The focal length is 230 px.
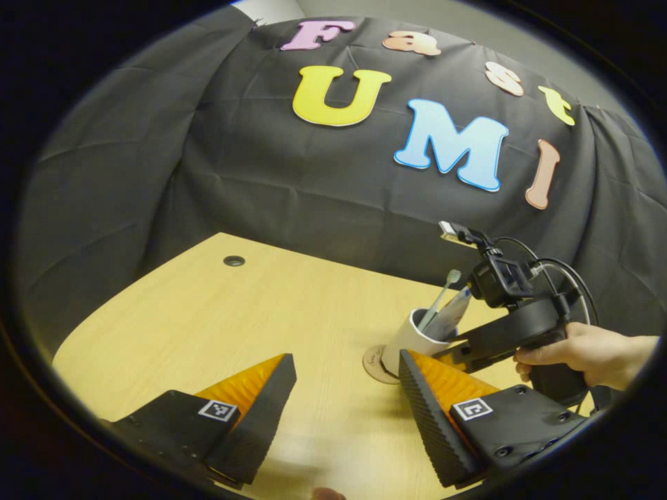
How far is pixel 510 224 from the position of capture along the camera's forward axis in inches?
26.39

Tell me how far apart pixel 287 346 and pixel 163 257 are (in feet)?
3.35

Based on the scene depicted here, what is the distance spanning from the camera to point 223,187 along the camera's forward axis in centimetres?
79.7

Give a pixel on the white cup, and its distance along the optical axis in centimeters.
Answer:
[406,340], 28.8 centimeters

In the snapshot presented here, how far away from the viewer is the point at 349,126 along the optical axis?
71.2cm

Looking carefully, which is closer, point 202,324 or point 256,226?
point 202,324

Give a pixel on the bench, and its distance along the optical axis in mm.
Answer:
(202,326), 334 mm

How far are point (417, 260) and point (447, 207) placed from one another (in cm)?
25.8

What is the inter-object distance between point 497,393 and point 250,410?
0.372 ft

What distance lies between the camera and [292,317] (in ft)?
1.43

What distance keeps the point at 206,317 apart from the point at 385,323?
387 millimetres

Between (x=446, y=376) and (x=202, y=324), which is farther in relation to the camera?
(x=202, y=324)

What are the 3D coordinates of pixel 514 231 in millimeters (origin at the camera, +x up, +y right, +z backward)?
(90, 722, -671)

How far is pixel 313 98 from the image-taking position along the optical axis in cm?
68.4

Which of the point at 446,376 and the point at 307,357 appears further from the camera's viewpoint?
the point at 307,357

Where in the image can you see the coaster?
[378,362]

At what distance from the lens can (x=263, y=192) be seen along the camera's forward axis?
0.80 m

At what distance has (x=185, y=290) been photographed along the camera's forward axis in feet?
1.35

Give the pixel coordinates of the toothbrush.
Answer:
(453, 277)

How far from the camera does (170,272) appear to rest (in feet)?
1.48

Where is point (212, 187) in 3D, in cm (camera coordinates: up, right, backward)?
(29.8, -51.0, -79.7)
